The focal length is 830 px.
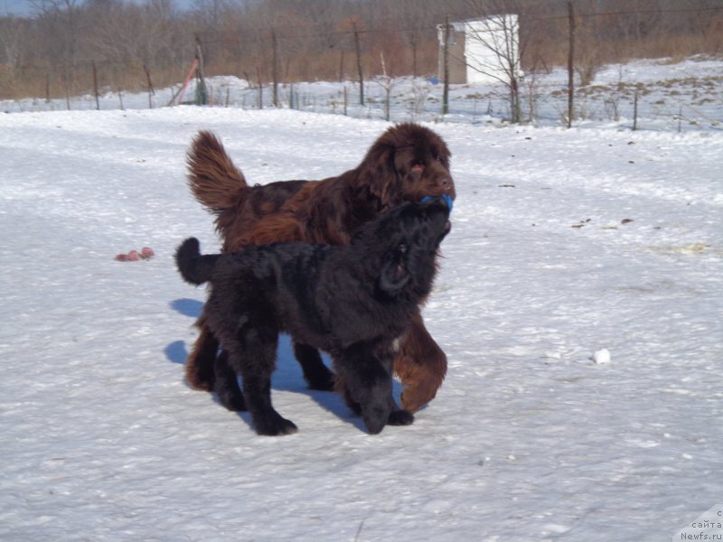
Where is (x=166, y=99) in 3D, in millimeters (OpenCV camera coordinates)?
(-8841, -7774, 37812)

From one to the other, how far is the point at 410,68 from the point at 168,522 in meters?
42.9

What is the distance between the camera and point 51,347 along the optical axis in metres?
6.23

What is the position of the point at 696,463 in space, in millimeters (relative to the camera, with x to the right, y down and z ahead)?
(1633, 941, 4062)

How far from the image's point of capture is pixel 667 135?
17.0 metres

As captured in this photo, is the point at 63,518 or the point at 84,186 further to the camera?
the point at 84,186

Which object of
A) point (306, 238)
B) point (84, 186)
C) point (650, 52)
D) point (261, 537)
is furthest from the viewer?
point (650, 52)

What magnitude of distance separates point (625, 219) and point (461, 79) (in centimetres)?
3755

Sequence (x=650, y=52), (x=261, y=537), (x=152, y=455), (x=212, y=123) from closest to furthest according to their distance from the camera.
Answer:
1. (x=261, y=537)
2. (x=152, y=455)
3. (x=212, y=123)
4. (x=650, y=52)

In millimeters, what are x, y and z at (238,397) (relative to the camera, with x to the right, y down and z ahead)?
(-760, 777, 5133)

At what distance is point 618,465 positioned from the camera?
4.04 meters

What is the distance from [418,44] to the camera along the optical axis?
45031 millimetres

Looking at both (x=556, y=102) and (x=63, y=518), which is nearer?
(x=63, y=518)

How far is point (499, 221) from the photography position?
11.6 m

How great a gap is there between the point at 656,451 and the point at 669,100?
81.7ft

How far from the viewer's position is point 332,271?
4.77 m

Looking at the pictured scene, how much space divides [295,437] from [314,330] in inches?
24.1

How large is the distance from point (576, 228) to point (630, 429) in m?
6.67

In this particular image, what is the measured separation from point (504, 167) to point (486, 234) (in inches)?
201

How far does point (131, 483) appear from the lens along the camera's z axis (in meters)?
3.91

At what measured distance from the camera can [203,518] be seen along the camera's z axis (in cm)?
354

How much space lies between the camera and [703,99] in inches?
1051
